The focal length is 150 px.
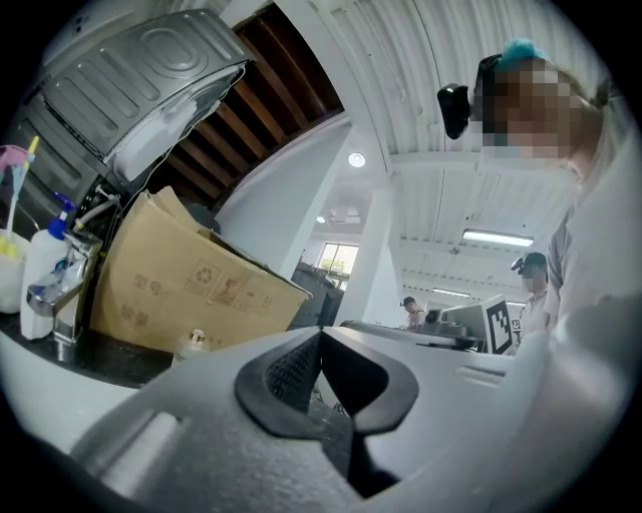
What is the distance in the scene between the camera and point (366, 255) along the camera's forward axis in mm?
1502

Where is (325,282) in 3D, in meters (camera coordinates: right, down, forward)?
(0.046, 0.221, 1.215)

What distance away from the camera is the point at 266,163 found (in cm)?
184.3

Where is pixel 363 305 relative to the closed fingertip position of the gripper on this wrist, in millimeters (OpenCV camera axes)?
(388, 401, 1191)

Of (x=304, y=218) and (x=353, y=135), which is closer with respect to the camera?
(x=304, y=218)

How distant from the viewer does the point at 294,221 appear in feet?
2.86

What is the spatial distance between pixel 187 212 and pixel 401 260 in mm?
4330

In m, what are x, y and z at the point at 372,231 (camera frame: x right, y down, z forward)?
(0.578, -0.253, 1.595)

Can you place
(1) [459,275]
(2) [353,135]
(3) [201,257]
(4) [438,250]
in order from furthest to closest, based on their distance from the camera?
(1) [459,275] > (4) [438,250] > (2) [353,135] > (3) [201,257]

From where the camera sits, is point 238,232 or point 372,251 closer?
point 238,232

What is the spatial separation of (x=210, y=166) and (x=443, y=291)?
19.866ft

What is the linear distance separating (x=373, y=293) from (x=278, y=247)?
1014 mm

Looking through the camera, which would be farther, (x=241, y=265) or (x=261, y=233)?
(x=261, y=233)

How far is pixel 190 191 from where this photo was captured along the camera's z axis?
1583mm

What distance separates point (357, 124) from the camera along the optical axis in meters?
1.17

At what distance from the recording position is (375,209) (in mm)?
1713

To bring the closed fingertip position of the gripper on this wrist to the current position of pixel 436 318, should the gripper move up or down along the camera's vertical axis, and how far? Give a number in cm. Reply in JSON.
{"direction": "down", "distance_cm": 2.3}

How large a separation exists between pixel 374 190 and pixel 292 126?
4.101ft

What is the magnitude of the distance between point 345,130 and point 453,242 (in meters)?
2.87

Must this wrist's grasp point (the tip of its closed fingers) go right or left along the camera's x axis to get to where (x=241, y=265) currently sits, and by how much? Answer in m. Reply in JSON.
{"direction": "left", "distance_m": 0.187}

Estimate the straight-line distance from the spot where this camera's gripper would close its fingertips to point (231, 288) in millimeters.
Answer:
294

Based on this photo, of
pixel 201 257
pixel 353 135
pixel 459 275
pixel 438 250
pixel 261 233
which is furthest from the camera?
pixel 459 275

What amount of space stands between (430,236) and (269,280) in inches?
127.89

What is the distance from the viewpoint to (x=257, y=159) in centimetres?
149.0

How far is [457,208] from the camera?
176.0 cm

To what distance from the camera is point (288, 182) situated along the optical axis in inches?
46.60

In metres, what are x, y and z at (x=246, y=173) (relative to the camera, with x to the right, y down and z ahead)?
(-0.879, -0.975, 1.584)
